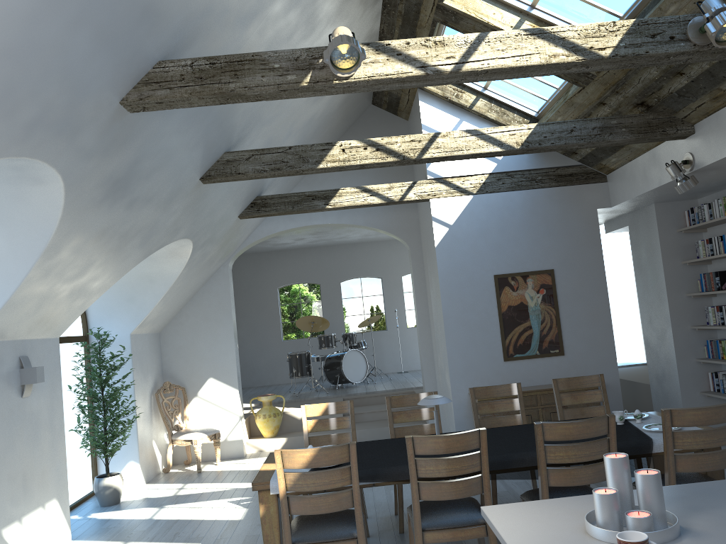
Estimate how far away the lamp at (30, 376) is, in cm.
503.3
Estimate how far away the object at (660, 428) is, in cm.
429.5
